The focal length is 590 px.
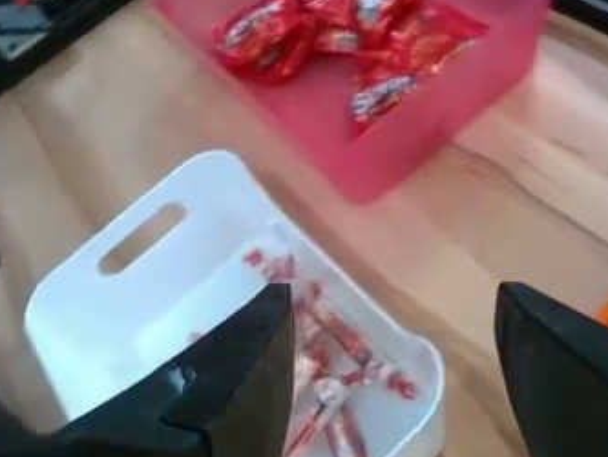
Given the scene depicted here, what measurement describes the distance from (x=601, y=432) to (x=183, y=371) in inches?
2.01

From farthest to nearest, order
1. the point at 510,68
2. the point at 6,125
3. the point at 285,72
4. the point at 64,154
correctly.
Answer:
the point at 6,125
the point at 64,154
the point at 285,72
the point at 510,68

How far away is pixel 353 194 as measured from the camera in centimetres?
36.9

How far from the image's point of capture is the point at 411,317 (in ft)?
1.082

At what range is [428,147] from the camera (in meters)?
0.370

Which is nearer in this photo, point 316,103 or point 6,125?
point 316,103

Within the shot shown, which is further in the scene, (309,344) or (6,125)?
(6,125)

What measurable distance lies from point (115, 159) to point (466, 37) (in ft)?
0.937

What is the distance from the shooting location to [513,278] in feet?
1.050

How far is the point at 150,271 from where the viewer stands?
361 millimetres

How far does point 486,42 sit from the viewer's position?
0.334m

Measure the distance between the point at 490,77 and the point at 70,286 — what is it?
274 mm

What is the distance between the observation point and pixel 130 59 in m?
0.553

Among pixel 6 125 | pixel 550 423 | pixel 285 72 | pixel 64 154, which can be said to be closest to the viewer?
pixel 550 423

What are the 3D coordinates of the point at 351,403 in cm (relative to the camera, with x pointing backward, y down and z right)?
(-31.0, 9.0, 2.5)

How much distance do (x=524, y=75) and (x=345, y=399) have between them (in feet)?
0.793

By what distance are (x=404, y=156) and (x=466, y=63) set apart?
0.215 ft

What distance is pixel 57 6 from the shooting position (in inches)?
23.94

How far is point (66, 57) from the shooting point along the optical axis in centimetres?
59.1

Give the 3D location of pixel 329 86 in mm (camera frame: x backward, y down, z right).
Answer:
(-446, -107, 20)

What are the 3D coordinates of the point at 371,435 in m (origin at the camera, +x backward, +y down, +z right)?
(-0.298, 0.104, 0.034)

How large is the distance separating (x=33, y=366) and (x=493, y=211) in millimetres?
311

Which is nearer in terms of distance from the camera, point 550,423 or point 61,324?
point 550,423
